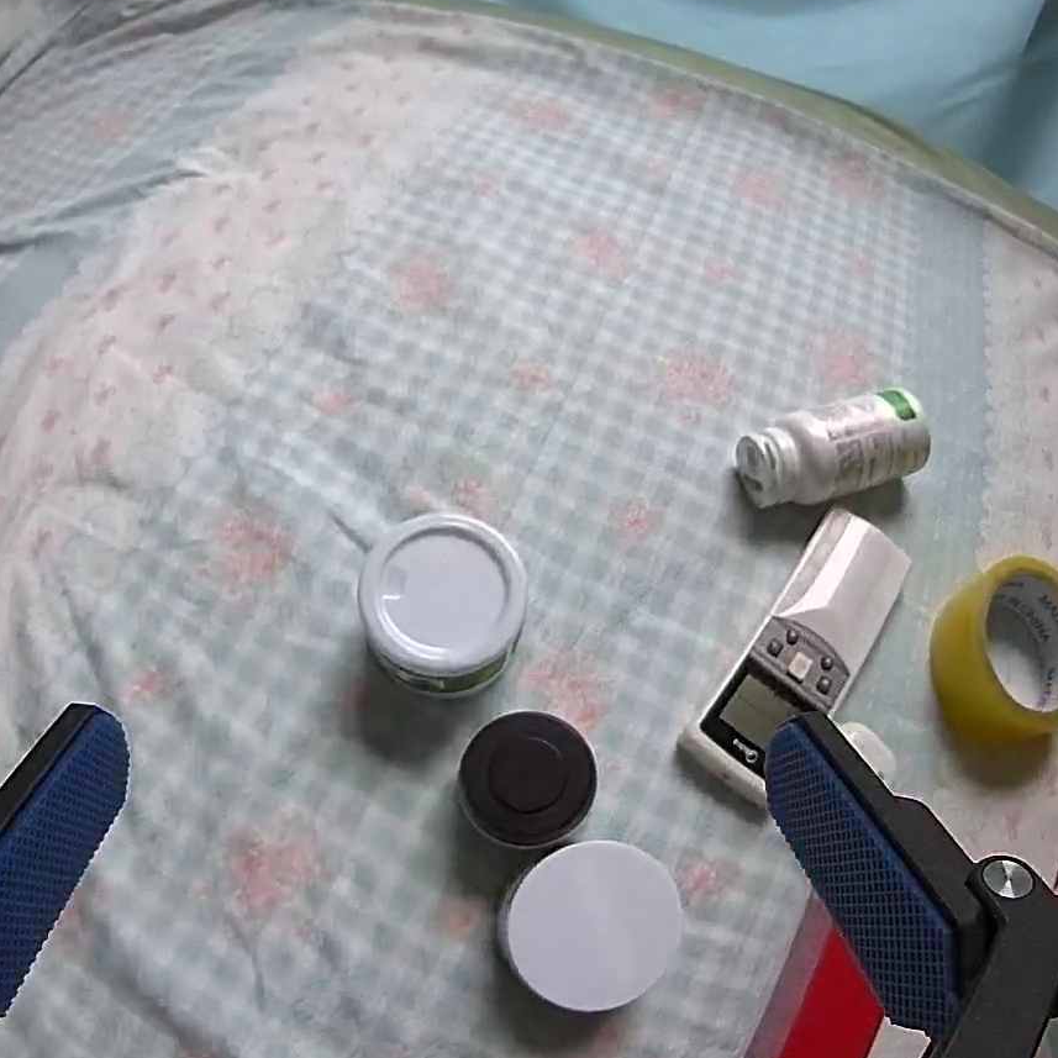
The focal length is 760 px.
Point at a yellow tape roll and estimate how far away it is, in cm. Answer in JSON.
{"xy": [1011, 643], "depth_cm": 33.7}
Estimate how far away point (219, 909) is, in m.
0.28
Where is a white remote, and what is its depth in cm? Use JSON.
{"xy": [794, 654], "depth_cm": 32.6}
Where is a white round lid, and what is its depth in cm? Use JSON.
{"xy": [588, 927], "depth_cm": 24.8}
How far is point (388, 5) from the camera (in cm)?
63.1
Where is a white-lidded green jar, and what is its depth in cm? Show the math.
Location: (443, 604)
Opposite edges: (358, 604), (526, 604)
Apparent size = 526 - 358 = 168 px
Physical size ≈ 6.7 cm
Distance = focal length · physical size / apparent size = 760 · 6.7 / 168 = 30.3 cm
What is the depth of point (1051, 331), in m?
0.45
